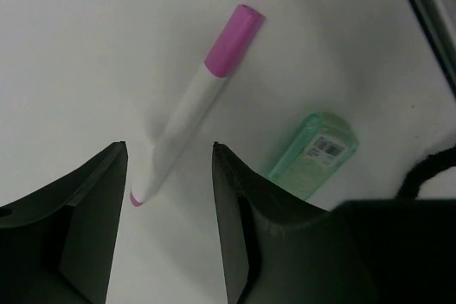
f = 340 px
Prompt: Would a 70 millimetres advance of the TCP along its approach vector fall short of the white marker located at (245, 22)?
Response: no

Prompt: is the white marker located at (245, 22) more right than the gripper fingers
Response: yes

